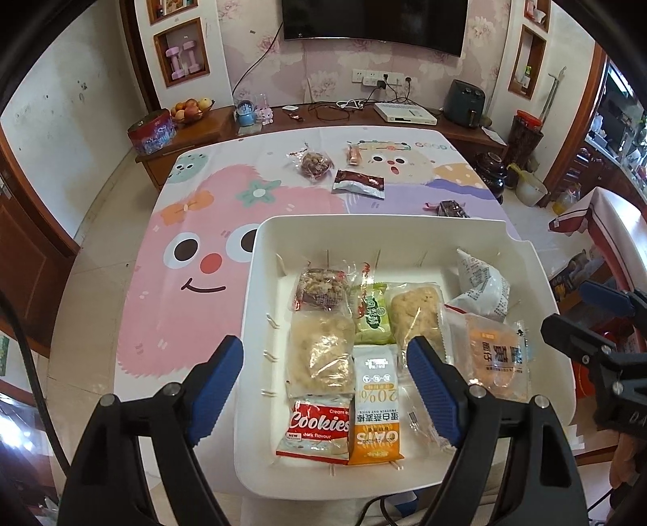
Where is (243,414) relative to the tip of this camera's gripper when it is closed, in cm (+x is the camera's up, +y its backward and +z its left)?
(-6.8, -2.6, 5.8)

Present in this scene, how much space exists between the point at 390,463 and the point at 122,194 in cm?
240.3

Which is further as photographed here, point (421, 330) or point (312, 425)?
point (421, 330)

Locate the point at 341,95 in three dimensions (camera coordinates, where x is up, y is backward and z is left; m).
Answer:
(1.131, -1.278, -0.120)

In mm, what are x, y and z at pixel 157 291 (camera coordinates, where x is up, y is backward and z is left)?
(-25, -301, 237)

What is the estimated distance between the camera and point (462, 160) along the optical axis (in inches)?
17.82

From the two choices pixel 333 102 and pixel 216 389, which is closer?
pixel 216 389

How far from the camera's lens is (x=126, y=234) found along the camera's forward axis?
128.6 centimetres

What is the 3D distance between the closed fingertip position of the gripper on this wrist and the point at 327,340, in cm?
11.4

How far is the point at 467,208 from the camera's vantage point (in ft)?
1.210

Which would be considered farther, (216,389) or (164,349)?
(164,349)

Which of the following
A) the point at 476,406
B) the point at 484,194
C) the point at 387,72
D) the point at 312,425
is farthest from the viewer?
the point at 387,72

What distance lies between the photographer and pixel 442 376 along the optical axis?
78 mm

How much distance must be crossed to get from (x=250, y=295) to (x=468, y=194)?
0.419 m

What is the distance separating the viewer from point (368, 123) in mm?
1141

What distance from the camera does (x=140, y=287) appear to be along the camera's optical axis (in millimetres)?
306

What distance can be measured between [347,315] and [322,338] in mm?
34

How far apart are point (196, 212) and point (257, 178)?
12.4cm

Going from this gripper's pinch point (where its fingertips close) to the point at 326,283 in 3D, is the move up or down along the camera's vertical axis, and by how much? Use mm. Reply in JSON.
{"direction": "up", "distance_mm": 25}

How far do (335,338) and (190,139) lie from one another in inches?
46.00

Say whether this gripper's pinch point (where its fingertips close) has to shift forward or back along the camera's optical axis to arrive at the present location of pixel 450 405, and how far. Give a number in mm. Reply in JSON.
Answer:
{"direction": "back", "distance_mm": 64}

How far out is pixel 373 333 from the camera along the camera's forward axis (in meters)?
0.248

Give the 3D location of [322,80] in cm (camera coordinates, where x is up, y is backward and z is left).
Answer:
(118.3, -117.9, 0.0)

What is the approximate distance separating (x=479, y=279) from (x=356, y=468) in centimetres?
23.5

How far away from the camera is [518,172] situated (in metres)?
1.225

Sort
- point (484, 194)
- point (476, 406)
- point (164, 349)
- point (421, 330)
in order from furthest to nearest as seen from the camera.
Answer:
1. point (484, 194)
2. point (164, 349)
3. point (421, 330)
4. point (476, 406)

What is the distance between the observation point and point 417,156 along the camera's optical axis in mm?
451
